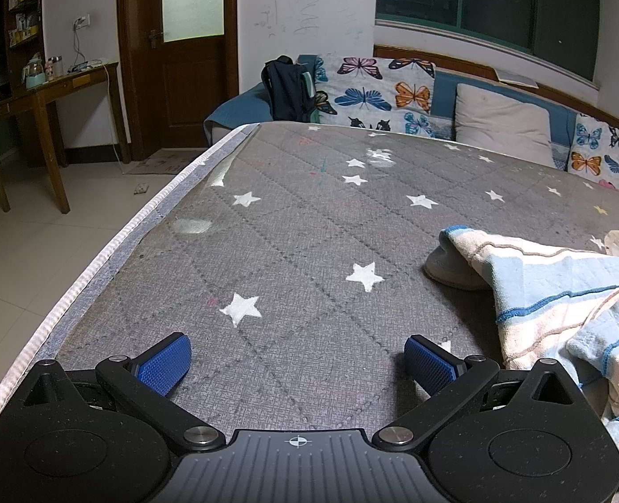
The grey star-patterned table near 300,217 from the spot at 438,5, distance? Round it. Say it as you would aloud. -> one hundred one inches
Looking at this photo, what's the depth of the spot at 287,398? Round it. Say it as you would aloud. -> five inches
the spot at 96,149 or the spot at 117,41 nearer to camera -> the spot at 117,41
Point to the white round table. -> no white round table in this image
